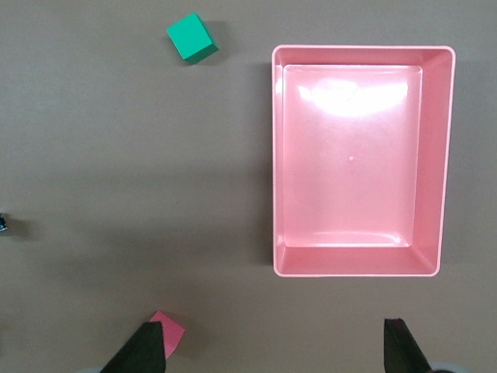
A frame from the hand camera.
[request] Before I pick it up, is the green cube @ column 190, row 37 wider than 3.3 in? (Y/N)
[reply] N
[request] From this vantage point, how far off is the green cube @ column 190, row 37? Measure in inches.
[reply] 20.9 in
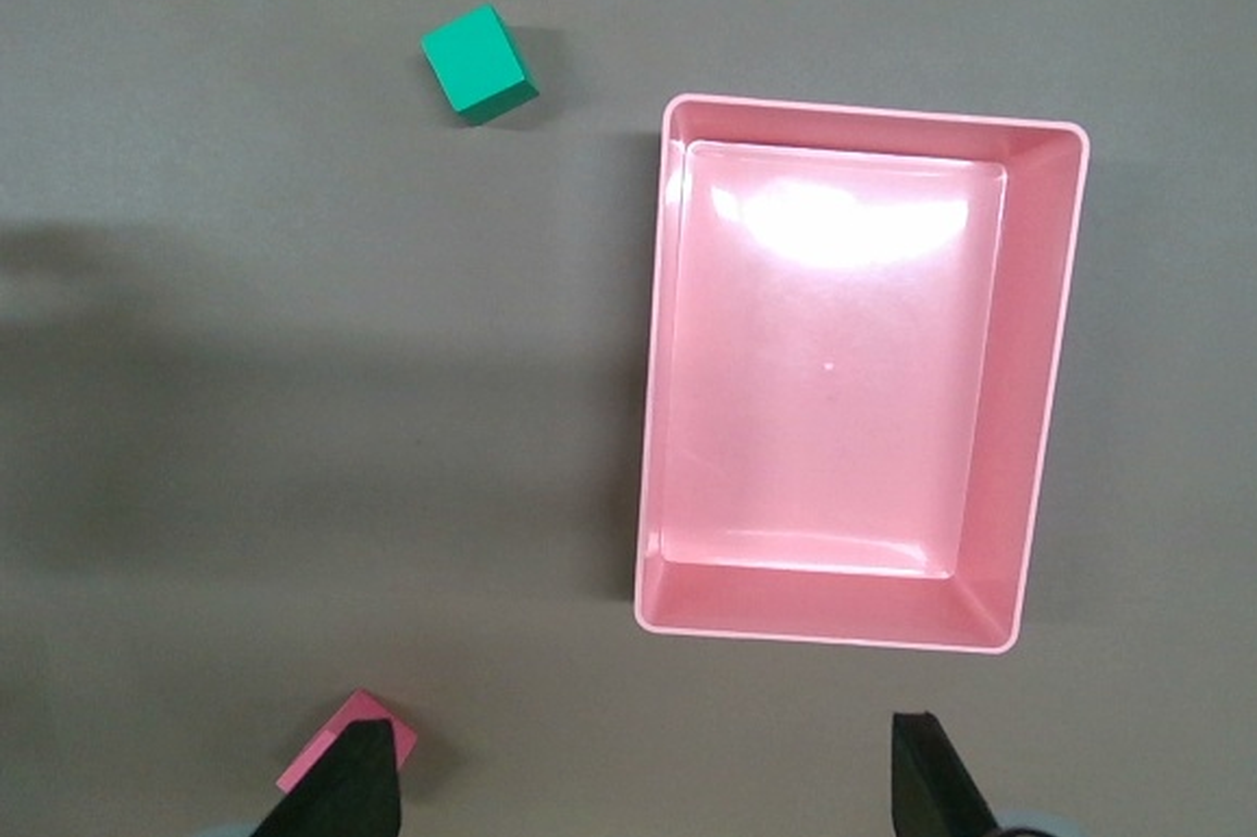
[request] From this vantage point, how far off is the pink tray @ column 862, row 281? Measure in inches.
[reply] 22.8 in
